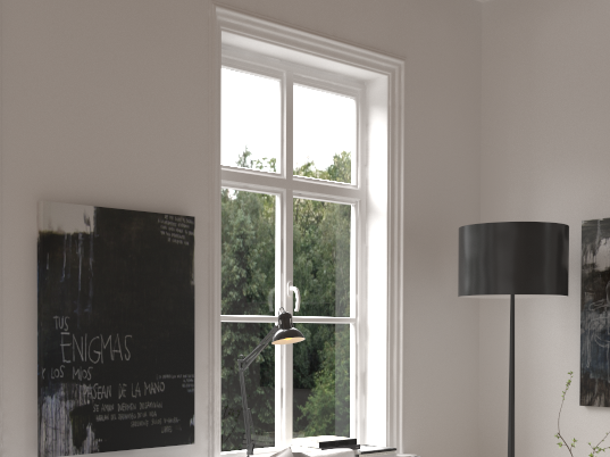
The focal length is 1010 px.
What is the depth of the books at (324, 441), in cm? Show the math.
Endpoints: (291, 442), (357, 442)
Real size ~ 30.7 cm
Size in pixels = 357 - 291 = 66 px
Depth = focal length * real size / size in pixels = 1010 * 30.7 / 66 = 469.8 cm
